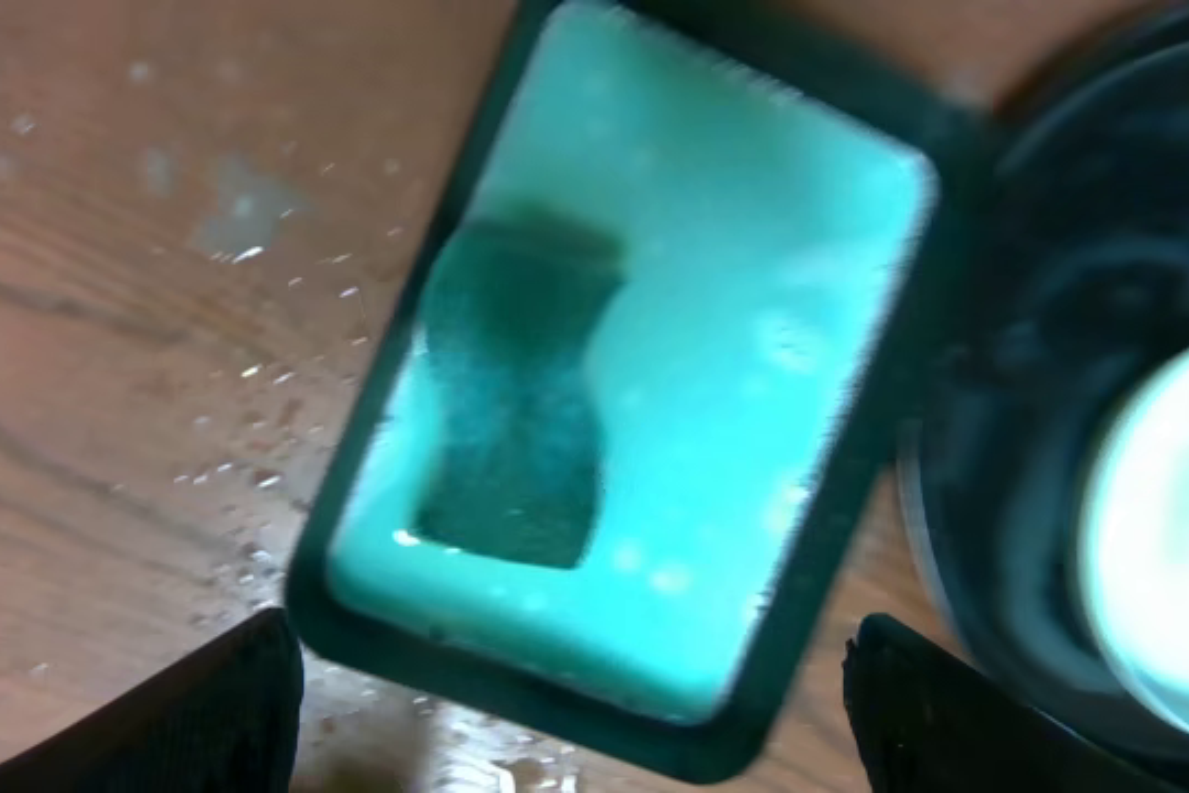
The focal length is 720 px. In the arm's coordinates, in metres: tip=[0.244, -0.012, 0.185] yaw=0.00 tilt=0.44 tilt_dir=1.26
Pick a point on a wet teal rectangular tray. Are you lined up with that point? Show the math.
Wet teal rectangular tray: at (681, 639)
Spot straight below the gripper: (505, 475)
Gap right in the picture ~ 0.074 m
Gap up in the picture ~ -0.073 m
Picture right, in the arm's axes = (cos(yaw), sin(yaw)) = (cos(0.00), sin(0.00)) = (1.000, 0.000)
Picture up, in the arm's axes = (-sin(yaw), cos(yaw)) = (0.000, 1.000)
Move = gap right * picture right + gap up * picture up = 0.074 * (1.000, 0.000) + (-0.073) * (0.000, 1.000) = (0.074, -0.073) m
Goal = tip + move = (0.244, -0.012) + (0.074, -0.073) = (0.318, -0.085) m
Length of the move = sqrt(0.074**2 + (-0.073)**2) = 0.104 m
Lined up (within 0.02 m)? 0.104 >= 0.02, so no
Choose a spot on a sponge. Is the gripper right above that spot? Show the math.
Sponge: at (529, 278)
Spot straight below the gripper: (505, 475)
Gap right in the picture ~ 0.008 m
Gap up in the picture ~ 0.070 m
Picture right, in the arm's axes = (cos(yaw), sin(yaw)) = (cos(0.00), sin(0.00)) = (1.000, 0.000)
Picture up, in the arm's axes = (-sin(yaw), cos(yaw)) = (0.000, 1.000)
Move = gap right * picture right + gap up * picture up = 0.008 * (1.000, 0.000) + 0.070 * (0.000, 1.000) = (0.008, 0.070) m
Goal = tip + move = (0.244, -0.012) + (0.008, 0.070) = (0.252, 0.058) m
Length of the move = sqrt(0.008**2 + 0.070**2) = 0.070 m
Lined up (within 0.02 m)? 0.070 >= 0.02, so no
